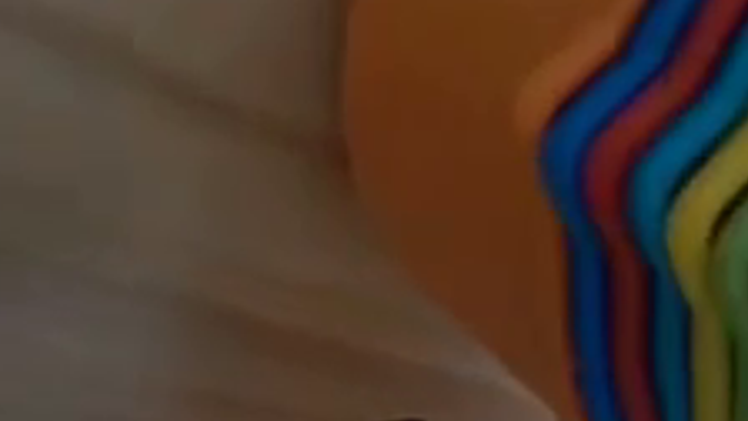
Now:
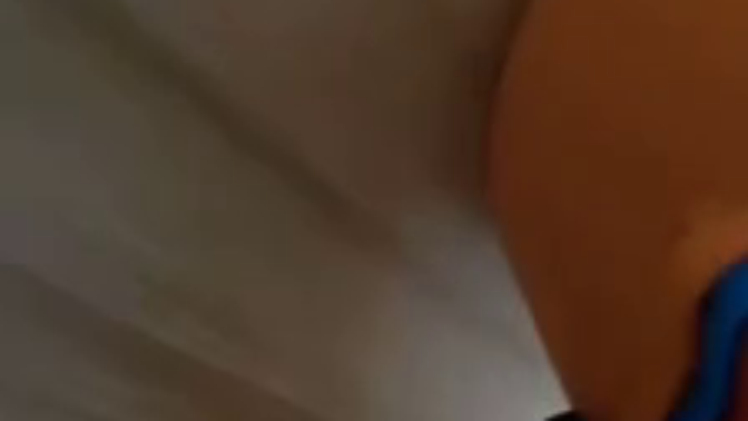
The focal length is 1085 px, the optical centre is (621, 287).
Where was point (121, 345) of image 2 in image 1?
[291, 341]
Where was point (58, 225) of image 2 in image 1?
[216, 254]
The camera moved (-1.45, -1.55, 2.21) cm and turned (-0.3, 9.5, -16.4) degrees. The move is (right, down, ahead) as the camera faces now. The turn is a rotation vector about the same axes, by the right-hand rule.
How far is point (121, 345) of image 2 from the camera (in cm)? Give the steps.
Match in image 1: (291, 341)
Lens distortion: small
Corrected for the turn = (291, 341) rotated by (0.3, -9.5, 16.4) degrees = (83, 210)
Shift in y = 210 - 345 = -135 px
Pixels from centre = 210 - 287 = -77 px
Depth = (focal length × move down - pixels from centre × move ahead) / shift = (1085 × (-1.55) - (-77) × 2.21) / (-135) = (-1681.75 - (-170.17)) / (-135) = -1511.58 / (-135) = 11.2 cm
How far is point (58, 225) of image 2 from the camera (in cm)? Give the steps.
Match in image 1: (216, 254)
Lens distortion: small
Corrected for the turn = (216, 254) rotated by (0.3, -9.5, 16.4) degrees = (27, 96)
Shift in y = 96 - 225 = -129 px
Pixels from centre = 96 - 287 = -191 px
Depth = (focal length × move down - pixels from centre × move ahead) / shift = (1085 × (-1.55) - (-191) × 2.21) / (-129) = (-1681.75 - (-422.11)) / (-129) = -1259.64 / (-129) = 9.8 cm
